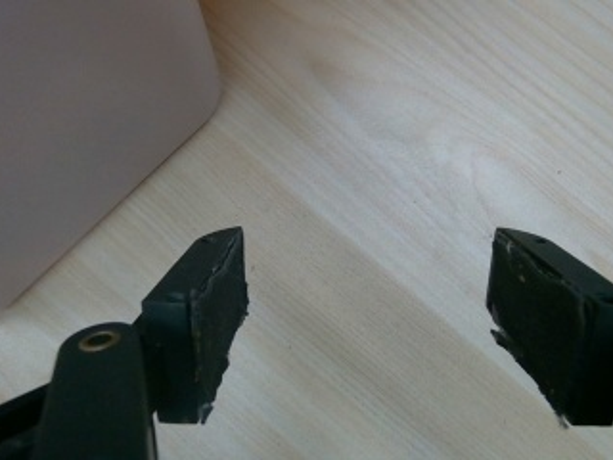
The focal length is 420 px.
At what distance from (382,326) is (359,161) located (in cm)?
7.4

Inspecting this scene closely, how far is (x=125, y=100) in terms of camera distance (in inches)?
5.20

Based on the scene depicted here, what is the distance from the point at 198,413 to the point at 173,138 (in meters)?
0.13

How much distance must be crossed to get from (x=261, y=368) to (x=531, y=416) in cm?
11.7

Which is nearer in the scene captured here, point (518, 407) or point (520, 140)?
point (518, 407)

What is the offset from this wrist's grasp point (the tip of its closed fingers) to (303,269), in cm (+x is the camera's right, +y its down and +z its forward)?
(-1.6, 1.1, 6.9)

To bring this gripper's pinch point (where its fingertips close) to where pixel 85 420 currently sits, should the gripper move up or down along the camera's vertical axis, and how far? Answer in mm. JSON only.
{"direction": "down", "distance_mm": 17}

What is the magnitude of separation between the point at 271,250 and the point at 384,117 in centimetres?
8.1

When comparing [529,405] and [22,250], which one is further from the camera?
[529,405]

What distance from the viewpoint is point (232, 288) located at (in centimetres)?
9.1

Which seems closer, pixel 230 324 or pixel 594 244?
pixel 230 324

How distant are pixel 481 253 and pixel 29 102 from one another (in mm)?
171

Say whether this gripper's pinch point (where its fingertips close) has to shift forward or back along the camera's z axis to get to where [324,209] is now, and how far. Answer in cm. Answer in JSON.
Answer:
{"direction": "forward", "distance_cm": 7.4}

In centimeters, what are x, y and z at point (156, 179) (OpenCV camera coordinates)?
(-6.5, -2.2, 18.6)

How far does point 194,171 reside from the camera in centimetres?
18.7

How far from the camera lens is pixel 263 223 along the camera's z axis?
184mm

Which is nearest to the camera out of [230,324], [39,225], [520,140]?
[230,324]

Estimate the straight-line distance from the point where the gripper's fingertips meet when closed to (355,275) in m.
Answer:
0.07

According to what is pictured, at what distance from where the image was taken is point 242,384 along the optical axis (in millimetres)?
173

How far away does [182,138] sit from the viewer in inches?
7.10

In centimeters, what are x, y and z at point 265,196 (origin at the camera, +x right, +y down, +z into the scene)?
(-1.8, -1.5, 18.6)

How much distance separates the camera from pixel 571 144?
7.59 inches

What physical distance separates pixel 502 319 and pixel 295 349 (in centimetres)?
10.0

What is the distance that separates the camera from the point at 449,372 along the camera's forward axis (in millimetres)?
175

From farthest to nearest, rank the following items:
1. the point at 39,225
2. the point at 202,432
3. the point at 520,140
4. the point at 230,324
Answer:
1. the point at 520,140
2. the point at 202,432
3. the point at 39,225
4. the point at 230,324

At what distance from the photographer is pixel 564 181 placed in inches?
7.48

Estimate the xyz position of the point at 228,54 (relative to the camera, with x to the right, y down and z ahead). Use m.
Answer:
(-0.036, -0.082, 0.196)
